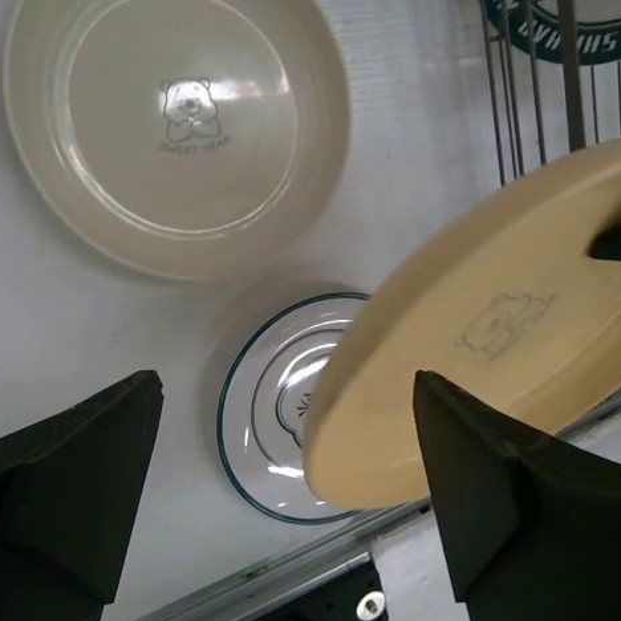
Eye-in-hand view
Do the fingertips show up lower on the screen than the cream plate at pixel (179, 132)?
Yes.
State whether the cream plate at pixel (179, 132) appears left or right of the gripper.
I'd say left.
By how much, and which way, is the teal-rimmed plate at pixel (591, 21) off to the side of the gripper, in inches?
7.4 in right, more or less.
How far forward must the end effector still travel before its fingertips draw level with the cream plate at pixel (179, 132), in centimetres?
About 19.9 cm along the axis.
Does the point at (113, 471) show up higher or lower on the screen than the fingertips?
In the picture, the point at (113, 471) appears lower than the fingertips.
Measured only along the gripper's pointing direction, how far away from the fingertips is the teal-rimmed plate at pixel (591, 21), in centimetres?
About 27.1 cm, forward only.
